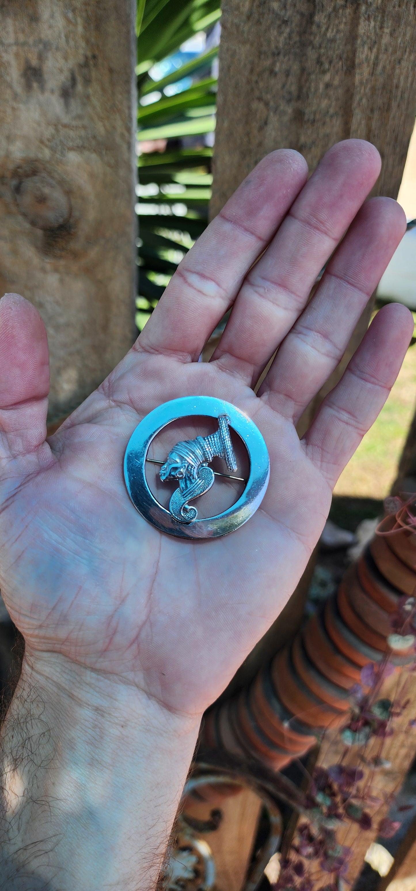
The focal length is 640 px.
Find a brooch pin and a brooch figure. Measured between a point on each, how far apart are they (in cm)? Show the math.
Brooch pin: pixel (197, 468), depth ≈ 19.8 cm
Brooch figure: pixel (196, 468), depth ≈ 19.8 cm
Offset in the image plane ≈ 0.0 cm
Depth offset = 19.8 - 19.8 = 0.0 cm
Total distance = √(offset in the image plane² + depth offset²) = √(0.0² + 0.0²) = 0.0 cm
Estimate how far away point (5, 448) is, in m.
0.184
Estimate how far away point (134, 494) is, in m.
0.194
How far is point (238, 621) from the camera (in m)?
0.188
